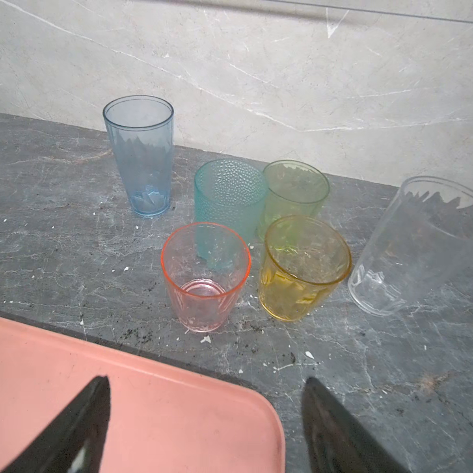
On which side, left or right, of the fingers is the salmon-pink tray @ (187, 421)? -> left
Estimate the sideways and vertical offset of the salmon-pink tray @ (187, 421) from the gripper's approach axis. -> 14 mm left / 158 mm down
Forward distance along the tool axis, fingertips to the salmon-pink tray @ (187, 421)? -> 81 mm
